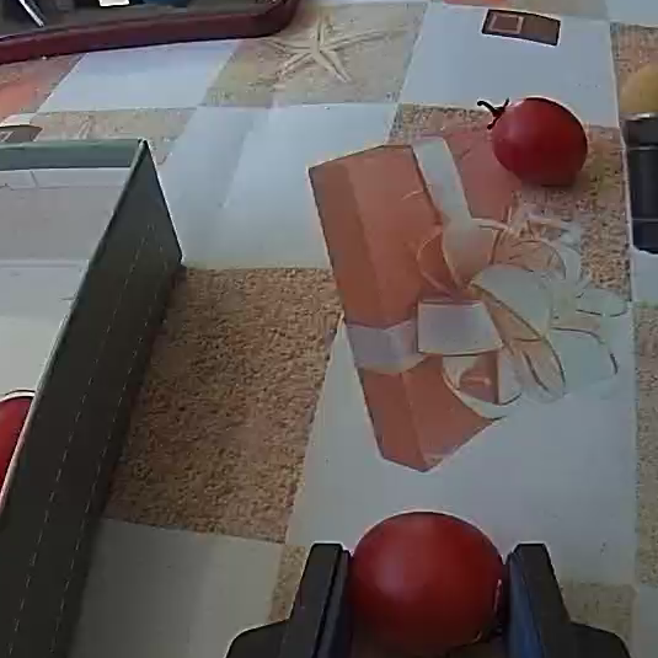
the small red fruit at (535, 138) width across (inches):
0.9
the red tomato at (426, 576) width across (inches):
0.9
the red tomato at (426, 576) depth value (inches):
4.2
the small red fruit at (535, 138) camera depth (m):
0.174
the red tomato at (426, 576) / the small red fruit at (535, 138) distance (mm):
113
